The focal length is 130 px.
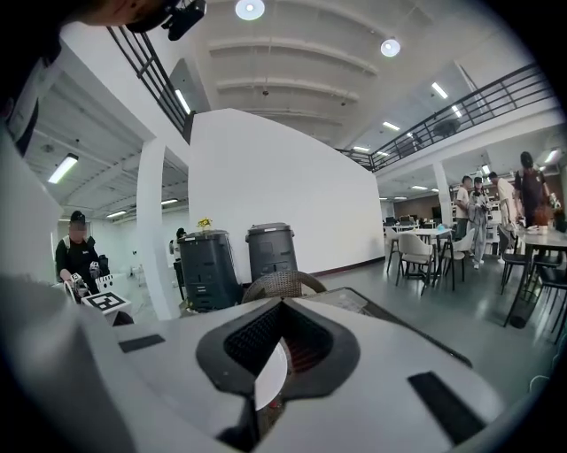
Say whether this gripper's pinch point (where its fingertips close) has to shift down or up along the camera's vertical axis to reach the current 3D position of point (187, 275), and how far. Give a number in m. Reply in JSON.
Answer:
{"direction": "down", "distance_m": 0.451}

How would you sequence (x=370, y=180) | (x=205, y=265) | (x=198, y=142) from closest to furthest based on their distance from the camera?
(x=205, y=265) < (x=198, y=142) < (x=370, y=180)

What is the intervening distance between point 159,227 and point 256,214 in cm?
135.8

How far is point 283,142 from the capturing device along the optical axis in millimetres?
2200

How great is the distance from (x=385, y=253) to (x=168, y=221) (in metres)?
6.64

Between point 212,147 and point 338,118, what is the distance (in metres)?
5.85

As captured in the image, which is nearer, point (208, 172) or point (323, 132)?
point (208, 172)

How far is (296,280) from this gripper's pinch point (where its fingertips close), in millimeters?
882

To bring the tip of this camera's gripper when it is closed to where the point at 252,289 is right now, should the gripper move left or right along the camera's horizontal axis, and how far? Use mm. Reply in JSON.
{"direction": "left", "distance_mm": 194}

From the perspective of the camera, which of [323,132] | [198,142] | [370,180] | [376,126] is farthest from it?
[323,132]

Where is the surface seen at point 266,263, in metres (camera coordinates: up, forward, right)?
(-0.368, 1.480, -0.197)

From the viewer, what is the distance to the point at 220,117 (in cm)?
197.6

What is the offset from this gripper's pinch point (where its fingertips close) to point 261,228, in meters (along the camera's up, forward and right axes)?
(0.075, 1.361, -0.235)

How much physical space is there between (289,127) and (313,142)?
544mm

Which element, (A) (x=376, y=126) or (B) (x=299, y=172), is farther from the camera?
(A) (x=376, y=126)

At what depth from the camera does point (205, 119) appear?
193.0 cm

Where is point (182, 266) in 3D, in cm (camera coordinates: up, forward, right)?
(-40.9, 128.2, -114.2)

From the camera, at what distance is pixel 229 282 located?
147.4 centimetres

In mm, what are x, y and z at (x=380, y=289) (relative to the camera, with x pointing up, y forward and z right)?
(-806, 1504, 1321)

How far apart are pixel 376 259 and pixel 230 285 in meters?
2.91

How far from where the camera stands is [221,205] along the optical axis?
202.3 centimetres

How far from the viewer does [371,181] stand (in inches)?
101.35

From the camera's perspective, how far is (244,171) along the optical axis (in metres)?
2.08

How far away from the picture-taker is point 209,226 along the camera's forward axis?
1531mm

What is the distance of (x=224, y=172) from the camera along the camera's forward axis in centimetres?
202.2

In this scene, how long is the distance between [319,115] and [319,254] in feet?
19.21

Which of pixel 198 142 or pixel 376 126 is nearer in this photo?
pixel 198 142
